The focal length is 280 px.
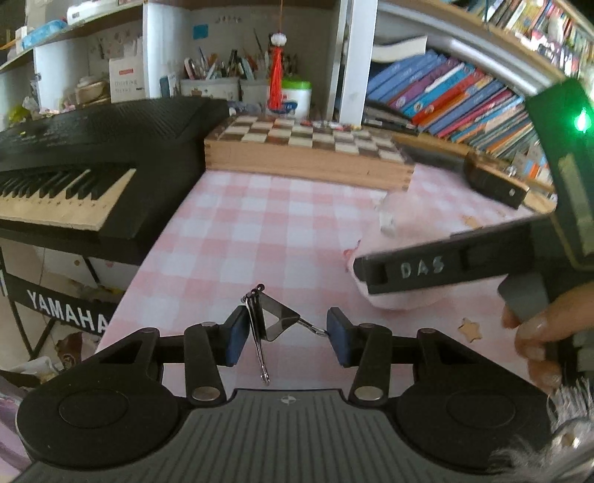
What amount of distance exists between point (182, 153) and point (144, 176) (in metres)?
0.059

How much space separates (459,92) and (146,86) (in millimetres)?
663

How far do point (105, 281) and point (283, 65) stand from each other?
37.81 inches

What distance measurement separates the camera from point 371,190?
35.7cm

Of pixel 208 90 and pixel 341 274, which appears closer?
pixel 341 274

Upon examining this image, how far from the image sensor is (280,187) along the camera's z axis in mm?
341

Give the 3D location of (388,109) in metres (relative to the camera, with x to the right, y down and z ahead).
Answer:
(0.199, -0.269, 0.468)

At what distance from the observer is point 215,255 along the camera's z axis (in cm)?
24.3

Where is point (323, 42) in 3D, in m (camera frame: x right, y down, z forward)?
(0.089, -0.505, 0.543)

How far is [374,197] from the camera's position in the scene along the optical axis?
344mm

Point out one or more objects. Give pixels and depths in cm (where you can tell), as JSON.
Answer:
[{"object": "pink plush", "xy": [394, 230], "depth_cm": 16.5}, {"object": "pink checked table", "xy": [267, 223], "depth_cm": 28.4}, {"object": "black binder clip", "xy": [273, 321]}]

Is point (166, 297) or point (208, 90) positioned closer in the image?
point (166, 297)

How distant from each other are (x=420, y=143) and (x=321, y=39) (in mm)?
363

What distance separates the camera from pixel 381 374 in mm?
67

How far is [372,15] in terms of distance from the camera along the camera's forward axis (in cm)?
30.9

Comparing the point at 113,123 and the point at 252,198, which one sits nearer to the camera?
the point at 252,198

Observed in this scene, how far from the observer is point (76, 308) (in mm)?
585

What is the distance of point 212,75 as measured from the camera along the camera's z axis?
0.521 meters
